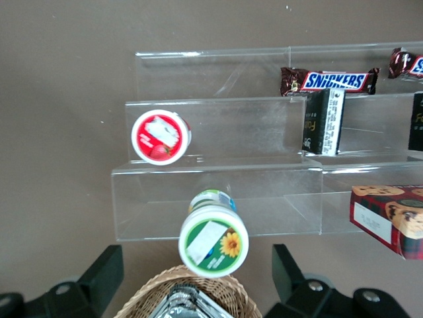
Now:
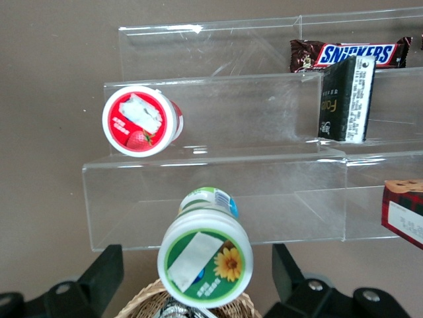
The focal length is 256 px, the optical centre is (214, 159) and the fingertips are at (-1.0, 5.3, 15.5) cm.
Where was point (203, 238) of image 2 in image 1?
[212, 225]
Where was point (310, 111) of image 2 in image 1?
[296, 128]
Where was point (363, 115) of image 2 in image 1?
[336, 134]
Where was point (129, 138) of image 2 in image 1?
[152, 150]
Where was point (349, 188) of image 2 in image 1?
[325, 193]
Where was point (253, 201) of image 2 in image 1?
[248, 202]
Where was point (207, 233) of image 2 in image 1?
[216, 222]
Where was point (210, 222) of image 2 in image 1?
[218, 214]
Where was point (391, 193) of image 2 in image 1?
[356, 195]
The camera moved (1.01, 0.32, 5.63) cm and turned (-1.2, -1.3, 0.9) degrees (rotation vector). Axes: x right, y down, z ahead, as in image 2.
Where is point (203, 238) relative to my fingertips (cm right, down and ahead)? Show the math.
Match in image 1: (212, 225)
Lens distortion: small
Corrected for the turn = (212, 225) rotated by (1.2, 1.3, -0.9) degrees = (219, 219)
Shift in y = 219 - 238 = -19 px
Pixels from centre = 219 - 159 = 60 px
Depth = (focal length × move down - pixels from centre × move ahead) / shift = (256 × 0.32 - 60 × 5.63) / (-19) = (81.92 - 337.8) / (-19) = -255.88 / (-19) = 13.5 cm
Right of the camera = (x - centre x) × depth / focal length = (203 - 214) × 13.5 / 256 = -0.6 cm
Down from the camera = (y - centre y) × depth / focal length = (238 - 159) × 13.5 / 256 = 4.2 cm
Offset = (right, down, depth) - fingertips = (-0.6, 4.2, 13.5) - (-1.0, 5.3, 15.5) = (0.4, -1.1, -2.0) cm
Between the fingers? maybe
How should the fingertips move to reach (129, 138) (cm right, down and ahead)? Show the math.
Match in image 1: (152, 150)
Lens distortion: small
Corrected for the turn = (152, 150) rotated by (1.2, 1.3, -0.9) degrees = (158, 146)
Shift in x = 158 - 129 = 29 px
Pixels from centre = 158 - 214 = -56 px
Depth = (focal length × move right - pixels from centre × move ahead) / shift = (256 × 1.01 - (-56) × 5.63) / 29 = (258.56 - (-315.28)) / 29 = 573.84 / 29 = 19.8 cm
Right of the camera = (x - centre x) × depth / focal length = (129 - 214) × 19.8 / 256 = -6.6 cm
Down from the camera = (y - centre y) × depth / focal length = (138 - 159) × 19.8 / 256 = -1.6 cm
Offset = (right, down, depth) - fingertips = (-6.6, -1.6, 19.8) - (-1.0, 5.3, 15.5) = (-5.6, -6.9, 4.3) cm
Between the fingers? no
